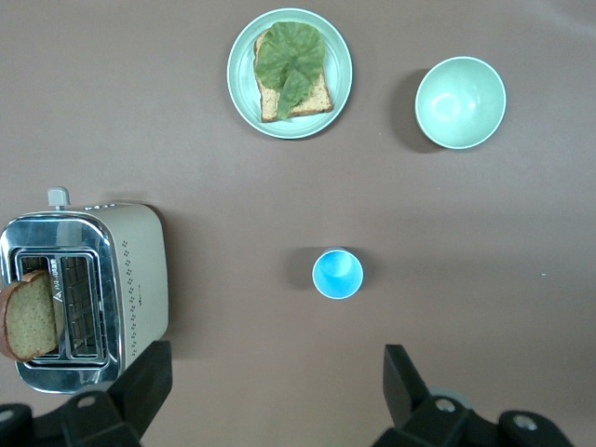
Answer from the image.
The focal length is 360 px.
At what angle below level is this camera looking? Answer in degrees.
~83 deg
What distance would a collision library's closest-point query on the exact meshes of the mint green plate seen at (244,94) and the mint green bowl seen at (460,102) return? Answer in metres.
~0.101 meters
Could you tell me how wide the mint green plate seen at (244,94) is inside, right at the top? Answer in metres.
~0.184 meters
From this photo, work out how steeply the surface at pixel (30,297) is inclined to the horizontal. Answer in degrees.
~69 deg
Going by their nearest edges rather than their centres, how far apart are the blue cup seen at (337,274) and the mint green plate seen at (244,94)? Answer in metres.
~0.189 meters
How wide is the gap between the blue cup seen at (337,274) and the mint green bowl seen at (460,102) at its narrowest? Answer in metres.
~0.225 meters
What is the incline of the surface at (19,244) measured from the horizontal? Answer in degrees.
~5 deg
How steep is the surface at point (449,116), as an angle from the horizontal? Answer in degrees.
~2 deg
